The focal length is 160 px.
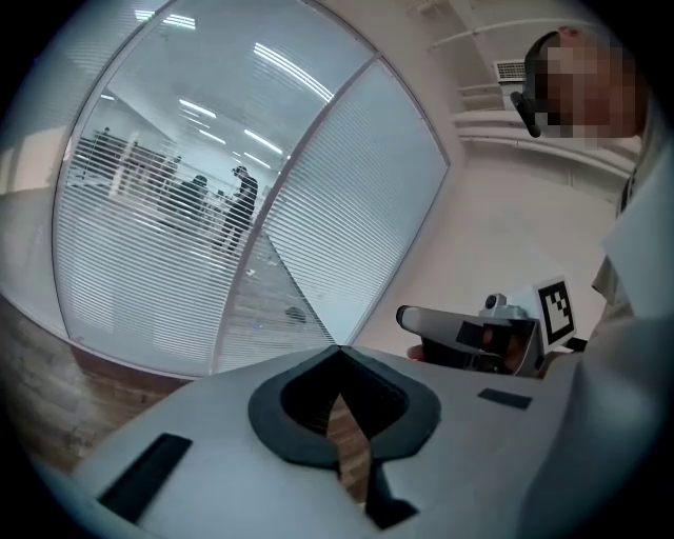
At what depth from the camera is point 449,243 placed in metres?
1.306

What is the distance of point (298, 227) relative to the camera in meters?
0.756

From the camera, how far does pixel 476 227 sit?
116.3 centimetres

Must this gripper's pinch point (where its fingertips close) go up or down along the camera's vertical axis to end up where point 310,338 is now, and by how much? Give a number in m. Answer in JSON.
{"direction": "down", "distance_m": 0.461}

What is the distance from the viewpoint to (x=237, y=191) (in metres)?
0.547

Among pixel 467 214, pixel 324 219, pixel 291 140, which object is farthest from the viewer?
pixel 467 214

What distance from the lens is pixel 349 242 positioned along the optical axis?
953mm

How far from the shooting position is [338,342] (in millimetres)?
1330

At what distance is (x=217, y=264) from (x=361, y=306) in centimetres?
104.5

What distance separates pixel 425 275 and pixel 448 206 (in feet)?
2.452

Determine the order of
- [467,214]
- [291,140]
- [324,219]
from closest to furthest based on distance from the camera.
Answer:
[291,140], [324,219], [467,214]

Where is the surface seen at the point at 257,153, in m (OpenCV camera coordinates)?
(-0.325, -0.471, 0.522)

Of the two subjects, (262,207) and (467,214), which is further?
(467,214)

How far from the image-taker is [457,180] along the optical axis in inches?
51.04

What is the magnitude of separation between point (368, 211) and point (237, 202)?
2.303 feet

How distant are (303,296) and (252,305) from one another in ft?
0.983

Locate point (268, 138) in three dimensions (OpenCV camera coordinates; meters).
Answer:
(-0.286, -0.538, 0.514)

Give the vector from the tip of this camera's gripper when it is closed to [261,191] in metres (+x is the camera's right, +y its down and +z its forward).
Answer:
(-0.329, -0.384, 0.487)

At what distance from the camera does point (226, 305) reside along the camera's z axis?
2.289ft

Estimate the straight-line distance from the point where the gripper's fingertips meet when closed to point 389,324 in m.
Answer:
1.386

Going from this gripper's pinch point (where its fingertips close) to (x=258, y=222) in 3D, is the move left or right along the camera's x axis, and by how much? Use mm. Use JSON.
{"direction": "left", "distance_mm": 354}

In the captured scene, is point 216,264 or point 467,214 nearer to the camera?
point 216,264

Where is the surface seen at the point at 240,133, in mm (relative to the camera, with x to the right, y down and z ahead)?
(-379, -534, 452)

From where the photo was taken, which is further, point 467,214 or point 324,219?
point 467,214

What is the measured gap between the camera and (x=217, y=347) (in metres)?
0.741

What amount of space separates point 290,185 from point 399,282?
1.185 metres

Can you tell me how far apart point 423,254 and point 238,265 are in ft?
4.945
